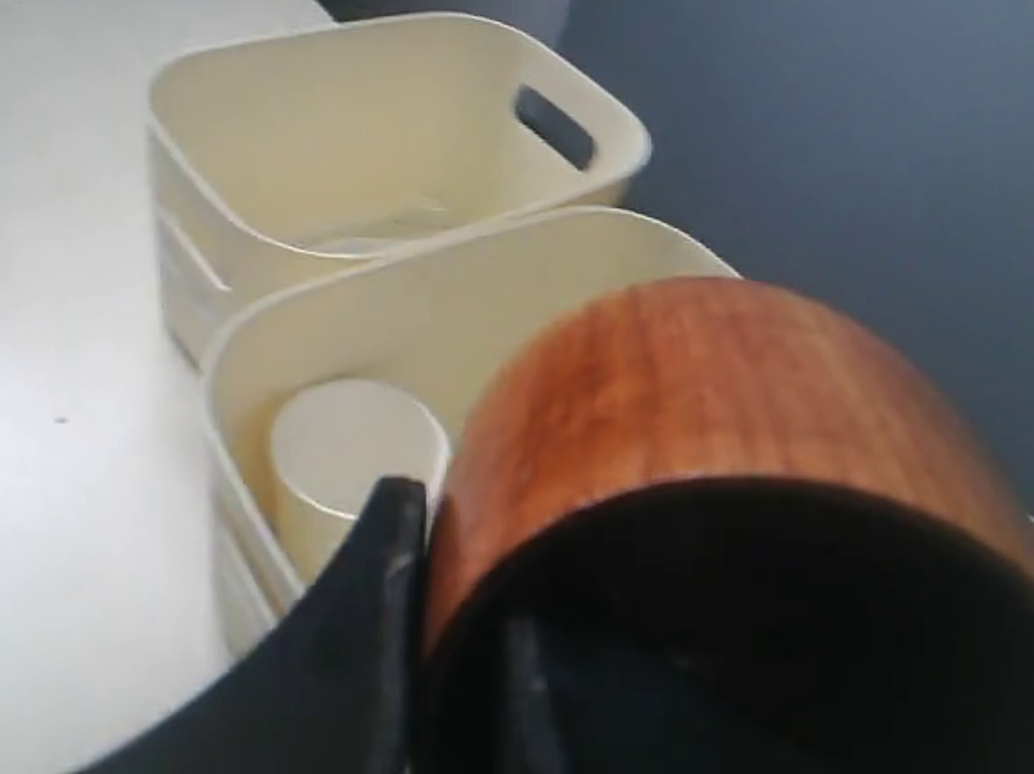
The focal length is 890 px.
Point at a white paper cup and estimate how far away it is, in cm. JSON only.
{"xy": [345, 434], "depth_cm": 38.2}
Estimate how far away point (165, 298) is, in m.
0.490
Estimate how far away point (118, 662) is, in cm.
37.3
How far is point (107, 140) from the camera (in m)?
0.636
